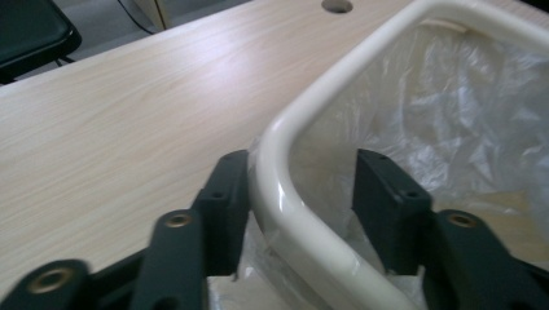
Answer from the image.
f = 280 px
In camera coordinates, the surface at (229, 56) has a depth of 36.5 cm.
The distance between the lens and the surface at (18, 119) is 30.3 cm.
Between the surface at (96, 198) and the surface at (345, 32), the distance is 36.6 cm.
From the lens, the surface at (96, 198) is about 25.3 cm away.
